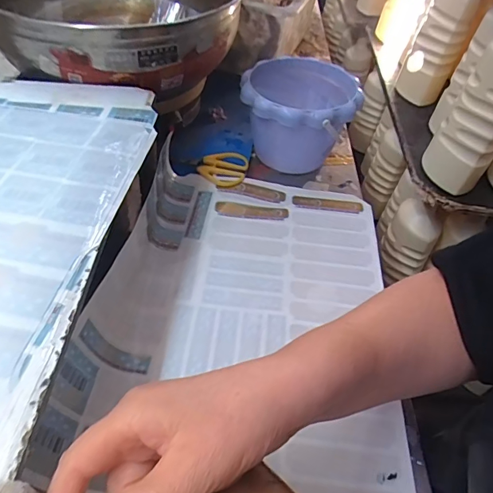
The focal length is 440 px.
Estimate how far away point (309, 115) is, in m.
0.557
